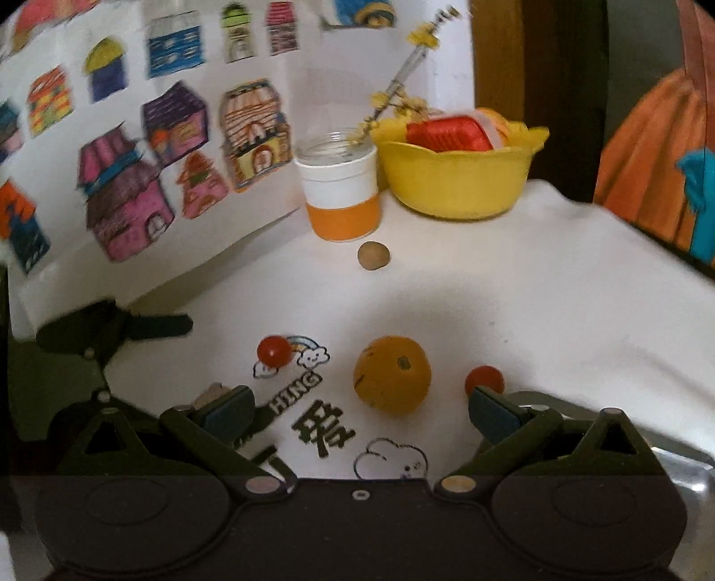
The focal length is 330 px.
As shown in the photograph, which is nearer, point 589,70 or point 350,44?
point 350,44

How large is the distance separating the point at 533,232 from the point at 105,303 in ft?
1.356

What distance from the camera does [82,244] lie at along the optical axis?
204mm

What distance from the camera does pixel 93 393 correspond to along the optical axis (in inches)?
4.93

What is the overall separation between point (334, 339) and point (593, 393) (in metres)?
0.198

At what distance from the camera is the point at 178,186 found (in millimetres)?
245

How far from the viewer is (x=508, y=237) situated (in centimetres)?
33.1

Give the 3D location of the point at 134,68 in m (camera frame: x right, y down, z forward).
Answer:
(-0.177, -0.187, 0.163)

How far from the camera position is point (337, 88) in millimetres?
323

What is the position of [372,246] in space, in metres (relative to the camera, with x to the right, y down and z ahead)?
(0.010, -0.056, 0.304)

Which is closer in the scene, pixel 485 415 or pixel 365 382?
pixel 485 415

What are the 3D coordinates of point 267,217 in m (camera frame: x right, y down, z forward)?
(-0.099, -0.096, 0.338)

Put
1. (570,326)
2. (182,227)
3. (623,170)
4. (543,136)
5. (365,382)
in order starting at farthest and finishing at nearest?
(623,170) → (543,136) → (182,227) → (570,326) → (365,382)

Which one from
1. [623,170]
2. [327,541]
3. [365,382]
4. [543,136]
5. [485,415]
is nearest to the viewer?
[327,541]

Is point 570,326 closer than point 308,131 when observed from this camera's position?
Yes

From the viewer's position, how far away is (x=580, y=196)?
0.558 m

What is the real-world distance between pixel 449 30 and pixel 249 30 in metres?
0.307

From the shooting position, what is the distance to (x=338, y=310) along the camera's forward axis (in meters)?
0.279

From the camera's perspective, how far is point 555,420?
0.076m

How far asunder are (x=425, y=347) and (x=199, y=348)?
18.5cm

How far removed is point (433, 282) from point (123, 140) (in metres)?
0.293

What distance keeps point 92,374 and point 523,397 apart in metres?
0.250

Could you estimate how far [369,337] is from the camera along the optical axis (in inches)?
9.96
